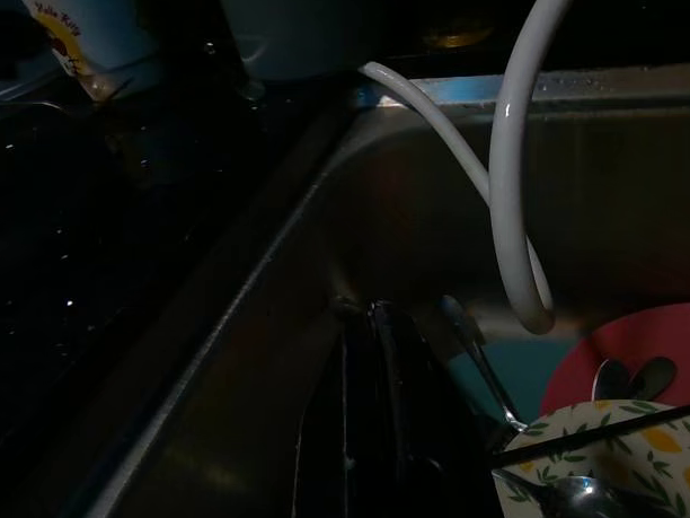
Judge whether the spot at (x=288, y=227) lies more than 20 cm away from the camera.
yes
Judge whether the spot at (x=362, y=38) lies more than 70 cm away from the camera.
no
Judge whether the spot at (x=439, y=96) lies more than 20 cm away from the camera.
yes
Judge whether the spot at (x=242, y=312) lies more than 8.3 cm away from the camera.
yes
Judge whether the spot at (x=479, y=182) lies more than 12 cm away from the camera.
yes
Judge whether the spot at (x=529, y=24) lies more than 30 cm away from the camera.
no
